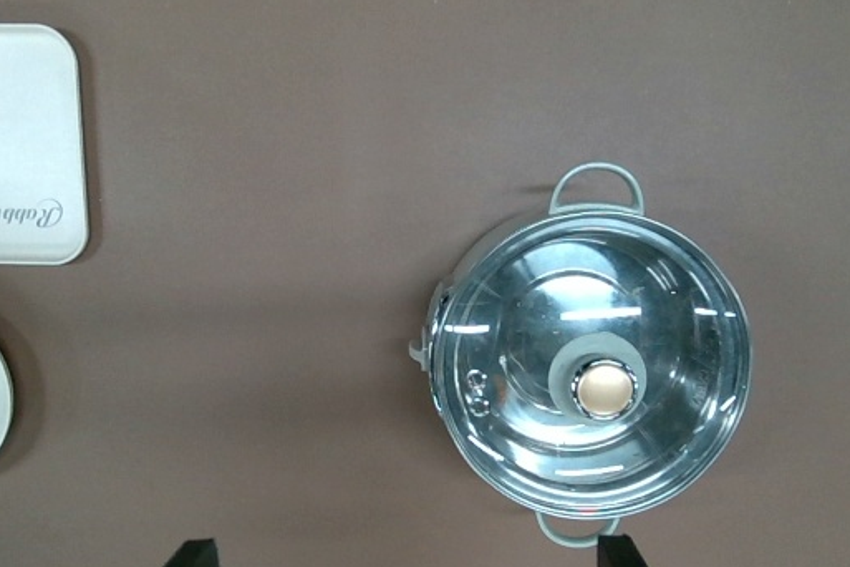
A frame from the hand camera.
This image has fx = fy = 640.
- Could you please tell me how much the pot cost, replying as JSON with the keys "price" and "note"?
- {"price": null, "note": "I'm sorry, but the price can't be told from the photo."}
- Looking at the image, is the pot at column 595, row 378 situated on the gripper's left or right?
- Right
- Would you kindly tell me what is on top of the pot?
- A transparent lid with a round knob is on top of the pot.
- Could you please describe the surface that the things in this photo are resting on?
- They are resting on a plain, brown, flat surface.
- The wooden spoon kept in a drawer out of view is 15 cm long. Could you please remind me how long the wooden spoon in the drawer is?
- The wooden spoon in the drawer is 15 cm long.
